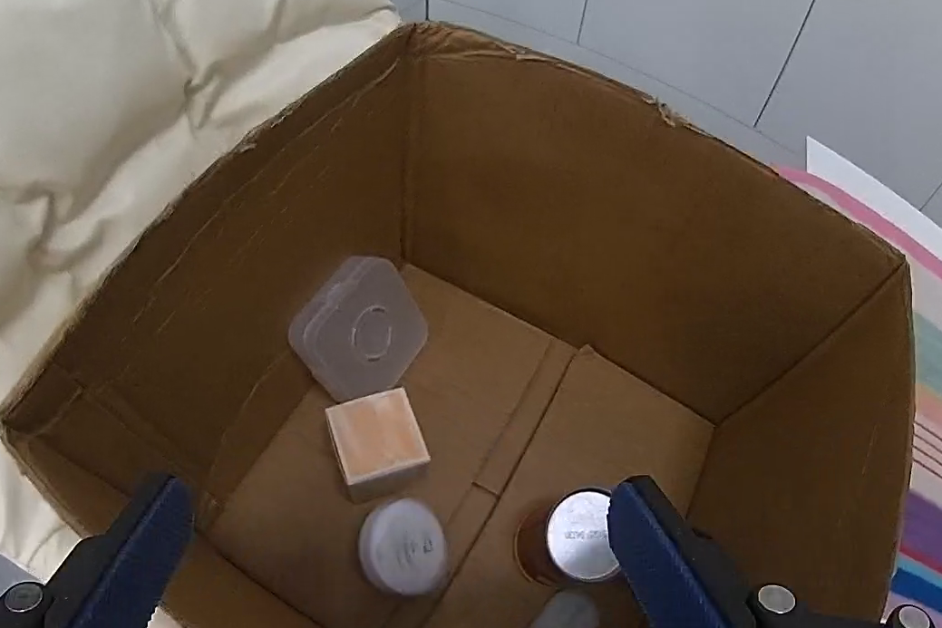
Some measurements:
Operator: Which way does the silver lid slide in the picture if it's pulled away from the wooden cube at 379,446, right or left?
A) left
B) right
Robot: B
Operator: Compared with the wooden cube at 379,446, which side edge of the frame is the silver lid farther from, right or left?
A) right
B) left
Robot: B
